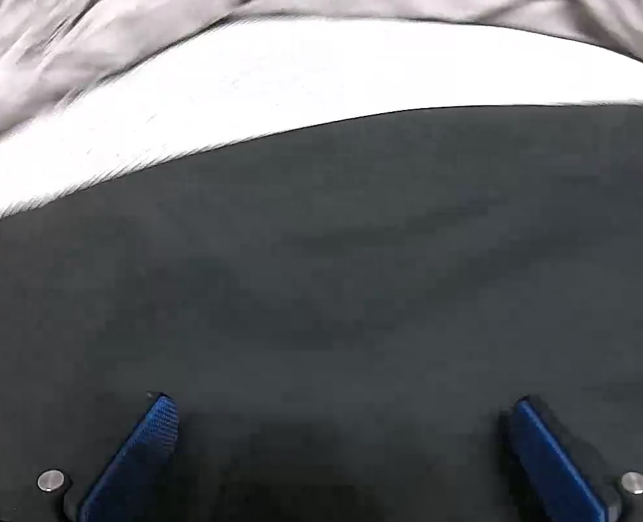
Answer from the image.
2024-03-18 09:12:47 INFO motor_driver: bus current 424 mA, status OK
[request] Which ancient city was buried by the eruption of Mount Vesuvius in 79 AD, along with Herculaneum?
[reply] Pompeii
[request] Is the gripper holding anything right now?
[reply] No, its two fingers are apart with nothing between them.
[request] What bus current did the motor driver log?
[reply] The motor driver logged a bus current of 424 mA.
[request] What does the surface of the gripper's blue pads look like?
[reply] The blue pads have a fine, textured pattern on them.
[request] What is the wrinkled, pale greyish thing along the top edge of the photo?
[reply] Some crumpled fabric
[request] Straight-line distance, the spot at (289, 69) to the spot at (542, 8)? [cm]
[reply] 47.6cm.
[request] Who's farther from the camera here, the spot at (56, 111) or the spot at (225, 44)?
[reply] The spot at (225, 44).
